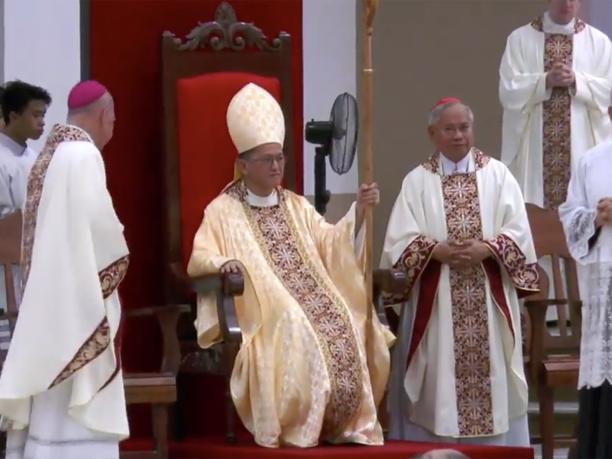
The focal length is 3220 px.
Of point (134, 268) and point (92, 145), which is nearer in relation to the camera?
point (92, 145)

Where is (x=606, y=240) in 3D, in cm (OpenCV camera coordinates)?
(123, 4, 1319)

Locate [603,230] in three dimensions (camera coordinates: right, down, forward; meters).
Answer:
(1.22, 0.00, 13.22)

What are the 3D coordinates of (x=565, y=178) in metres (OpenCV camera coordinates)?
(1.45, -0.29, 18.03)

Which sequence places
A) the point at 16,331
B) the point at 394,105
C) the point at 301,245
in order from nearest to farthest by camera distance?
the point at 16,331, the point at 301,245, the point at 394,105

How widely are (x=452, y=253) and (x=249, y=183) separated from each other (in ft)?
3.44

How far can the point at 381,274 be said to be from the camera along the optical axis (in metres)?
14.3

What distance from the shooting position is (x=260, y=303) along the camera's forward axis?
14.0 meters

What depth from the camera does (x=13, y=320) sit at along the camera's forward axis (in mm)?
13916

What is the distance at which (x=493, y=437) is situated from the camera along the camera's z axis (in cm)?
1459

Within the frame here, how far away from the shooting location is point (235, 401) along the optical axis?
44.7 feet

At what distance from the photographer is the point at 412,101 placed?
68.6 feet

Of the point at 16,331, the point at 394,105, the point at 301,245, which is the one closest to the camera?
the point at 16,331

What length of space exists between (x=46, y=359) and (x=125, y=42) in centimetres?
429

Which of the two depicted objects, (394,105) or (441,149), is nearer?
(441,149)

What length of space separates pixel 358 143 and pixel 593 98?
2482mm

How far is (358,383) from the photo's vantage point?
13742mm

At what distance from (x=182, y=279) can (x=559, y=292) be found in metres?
1.90

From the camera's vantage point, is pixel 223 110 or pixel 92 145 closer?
pixel 92 145

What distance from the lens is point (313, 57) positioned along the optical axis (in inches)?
675

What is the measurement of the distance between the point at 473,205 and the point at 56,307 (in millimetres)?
3352

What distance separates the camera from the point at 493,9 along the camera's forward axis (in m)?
20.8

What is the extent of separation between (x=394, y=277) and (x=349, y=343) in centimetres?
51
